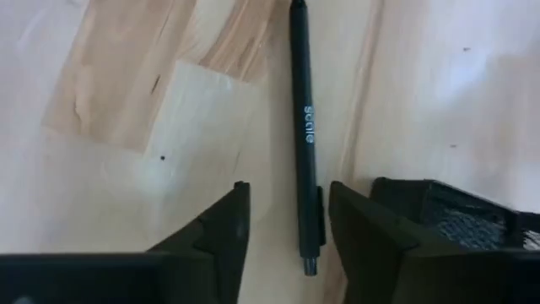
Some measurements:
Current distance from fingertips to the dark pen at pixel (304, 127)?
4.3cm

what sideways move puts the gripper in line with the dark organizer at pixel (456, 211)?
7.8cm right

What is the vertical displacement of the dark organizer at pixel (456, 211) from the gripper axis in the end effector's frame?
1.6cm down

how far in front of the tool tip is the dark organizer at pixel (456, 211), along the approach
1.5cm

